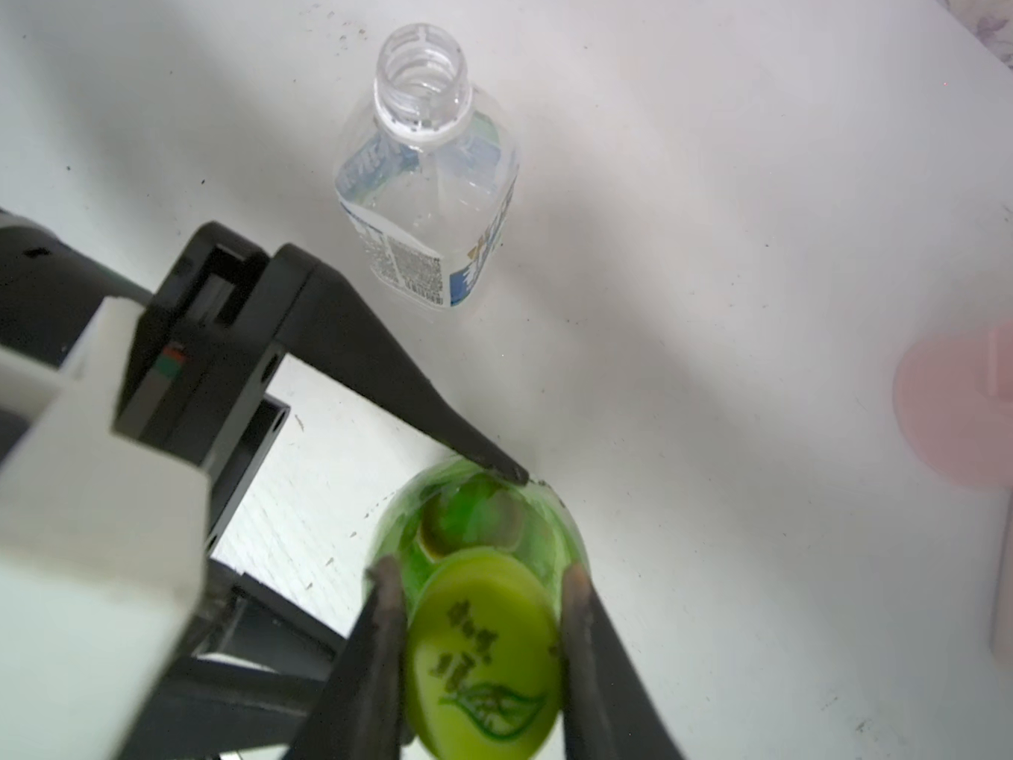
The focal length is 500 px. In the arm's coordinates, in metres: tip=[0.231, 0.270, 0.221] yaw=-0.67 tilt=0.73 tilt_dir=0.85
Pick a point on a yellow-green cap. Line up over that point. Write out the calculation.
Yellow-green cap: at (481, 652)
Where the gripper would land: (482, 595)
Offset right in the picture ~ -0.001 m
Offset up in the picture ~ -0.006 m
Picture right, in the arm's axes = (cos(yaw), sin(yaw)) = (cos(-0.67), sin(-0.67)) = (0.784, -0.621)
Picture up, in the arm's axes = (-sin(yaw), cos(yaw)) = (0.621, 0.784)
Move = offset right * picture right + offset up * picture up = -0.001 * (0.784, -0.621) + (-0.006) * (0.621, 0.784) = (-0.005, -0.004) m
Goal = tip + move = (0.231, 0.270) + (-0.005, -0.004) = (0.226, 0.266) m
Distance to move = sqrt((-0.005)**2 + (-0.004)**2) = 0.006 m
Lined up to begin with (within 0.02 m)? 0.006 < 0.02, so yes
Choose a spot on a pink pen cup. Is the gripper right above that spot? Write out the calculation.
Pink pen cup: at (1008, 407)
Where the gripper would land: (482, 595)
Offset right in the picture ~ 0.295 m
Offset up in the picture ~ 0.050 m
Picture right, in the arm's axes = (cos(yaw), sin(yaw)) = (cos(-0.67), sin(-0.67)) = (0.784, -0.621)
Picture up, in the arm's axes = (-sin(yaw), cos(yaw)) = (0.621, 0.784)
Move = offset right * picture right + offset up * picture up = 0.295 * (0.784, -0.621) + 0.050 * (0.621, 0.784) = (0.262, -0.144) m
Goal = tip + move = (0.231, 0.270) + (0.262, -0.144) = (0.493, 0.126) m
Distance to move = sqrt(0.262**2 + (-0.144)**2) = 0.299 m
Lined up (within 0.02 m)? 0.299 >= 0.02, so no
